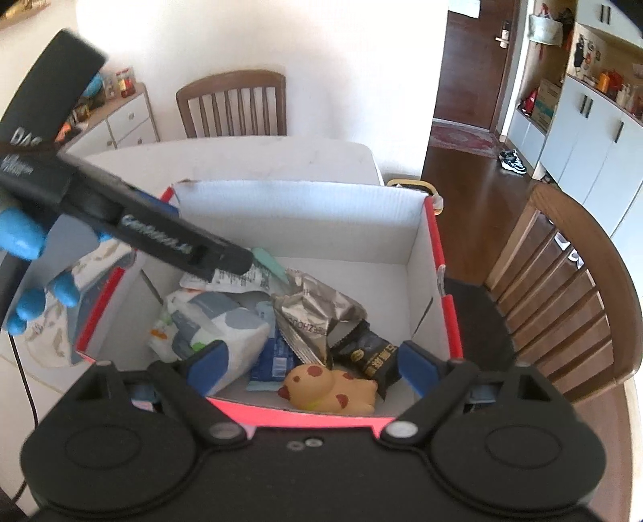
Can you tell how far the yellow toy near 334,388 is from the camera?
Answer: 21.6 cm.
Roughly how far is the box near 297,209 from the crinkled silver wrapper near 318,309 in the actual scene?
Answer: 11.3 cm.
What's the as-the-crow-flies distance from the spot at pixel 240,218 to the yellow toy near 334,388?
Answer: 20.9 cm.
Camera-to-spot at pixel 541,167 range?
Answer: 179.2 cm.
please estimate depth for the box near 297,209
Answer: 31.0 cm.
